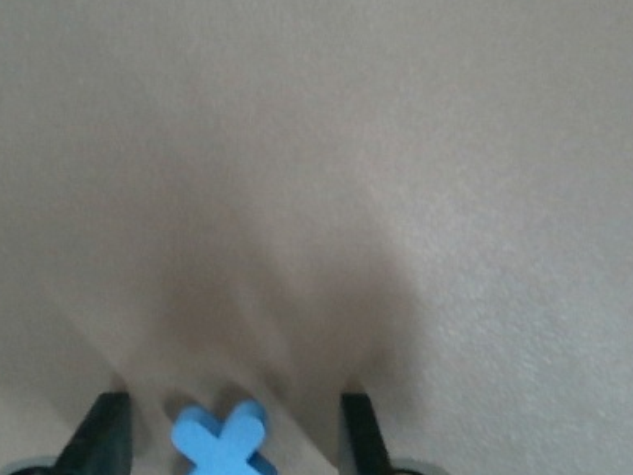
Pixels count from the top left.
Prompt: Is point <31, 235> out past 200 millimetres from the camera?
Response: nope

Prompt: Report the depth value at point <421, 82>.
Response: About 14.2 centimetres.

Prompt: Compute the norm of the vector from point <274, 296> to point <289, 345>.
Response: 1.3 centimetres or so.

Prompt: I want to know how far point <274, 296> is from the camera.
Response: That's 15.0 centimetres.

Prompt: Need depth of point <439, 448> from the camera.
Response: Maybe 15.9 centimetres.

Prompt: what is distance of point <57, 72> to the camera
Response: I'd say 13.8 centimetres.

